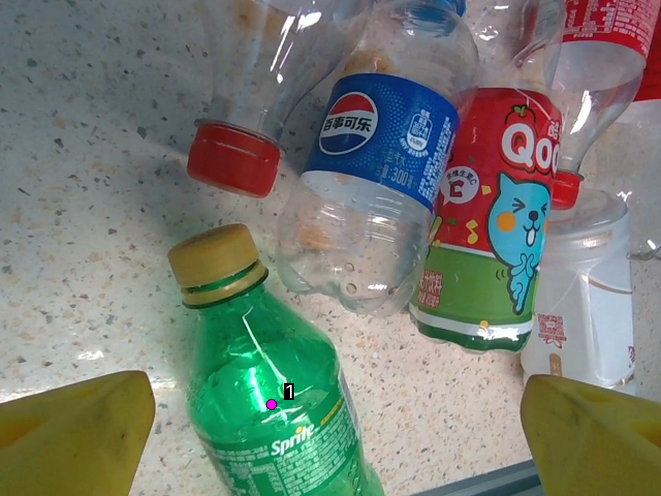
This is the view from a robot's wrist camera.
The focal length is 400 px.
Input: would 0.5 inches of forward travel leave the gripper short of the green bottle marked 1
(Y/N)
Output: Y
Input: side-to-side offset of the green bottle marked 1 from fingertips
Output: 0.8 inches left
